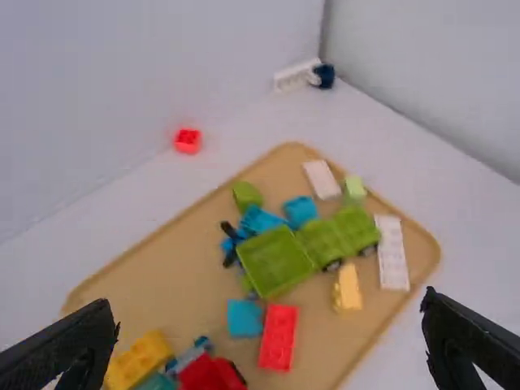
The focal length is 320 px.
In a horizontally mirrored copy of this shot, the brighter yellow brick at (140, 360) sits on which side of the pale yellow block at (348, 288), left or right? right
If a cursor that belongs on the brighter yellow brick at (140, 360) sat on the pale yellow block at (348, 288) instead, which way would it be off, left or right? right
